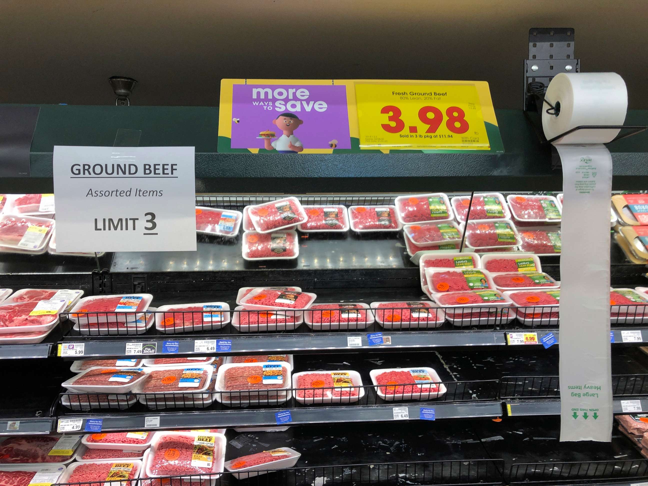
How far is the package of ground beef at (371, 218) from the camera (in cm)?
246.3
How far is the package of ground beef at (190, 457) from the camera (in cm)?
209.0
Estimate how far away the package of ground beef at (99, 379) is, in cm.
192.7
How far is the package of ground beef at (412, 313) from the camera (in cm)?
191.5
